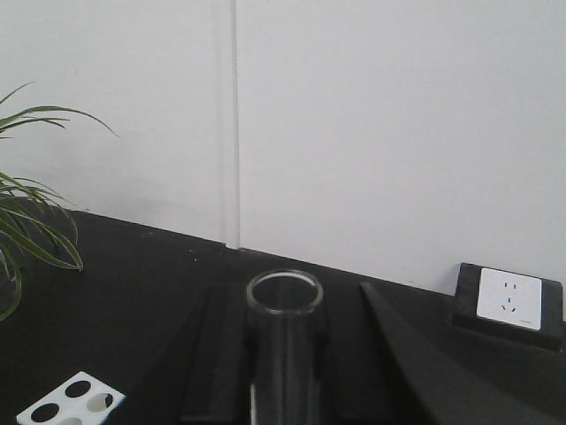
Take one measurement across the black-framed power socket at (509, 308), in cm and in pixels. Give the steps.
Physical size ≈ 10.2 cm
Edge pixels: (504, 337), (517, 274)
Apparent size = √((517 - 504)² + (337 - 274)²) = 64 px
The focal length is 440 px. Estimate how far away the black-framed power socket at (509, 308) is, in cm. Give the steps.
Depth = focal length · physical size / apparent size = 440 · 10.2 / 64 = 70.1 cm
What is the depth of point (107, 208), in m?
1.030
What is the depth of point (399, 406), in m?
0.072
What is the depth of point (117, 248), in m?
0.895
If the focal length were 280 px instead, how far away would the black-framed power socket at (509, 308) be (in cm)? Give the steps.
Depth = focal length · physical size / apparent size = 280 · 10.2 / 64 = 44.6 cm
